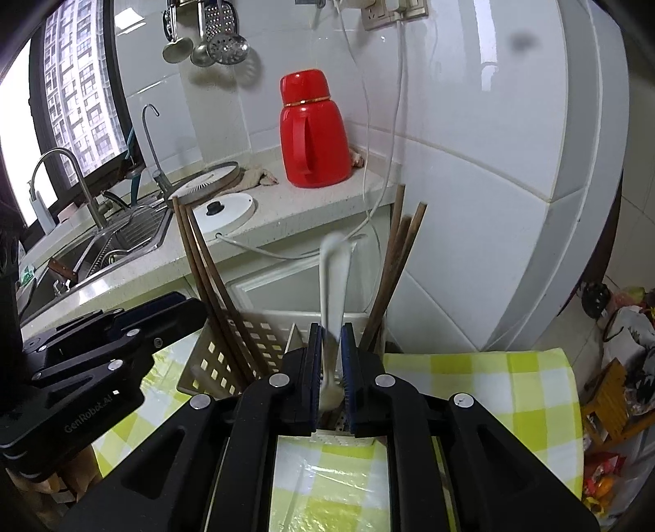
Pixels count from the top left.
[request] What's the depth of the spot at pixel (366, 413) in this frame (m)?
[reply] 0.068 meters
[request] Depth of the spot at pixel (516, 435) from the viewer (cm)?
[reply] 18.5 centimeters
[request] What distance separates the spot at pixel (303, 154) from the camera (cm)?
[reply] 39.7 centimeters
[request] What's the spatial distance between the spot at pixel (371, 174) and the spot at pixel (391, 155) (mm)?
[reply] 70 millimeters
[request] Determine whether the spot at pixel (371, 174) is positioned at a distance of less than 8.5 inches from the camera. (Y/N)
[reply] N
